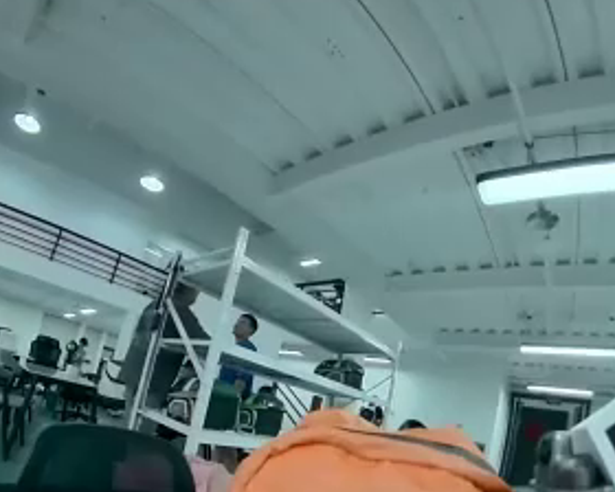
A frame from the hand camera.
Which is at a greater distance from the camera, pixel [411, 258] or pixel [493, 323]?
pixel [493, 323]
How far is pixel [247, 352] from where the picture was taken in m?
1.4
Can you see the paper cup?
No
Would you say the bag at [367, 462] or pixel [132, 97] is farther from the camera?
pixel [132, 97]
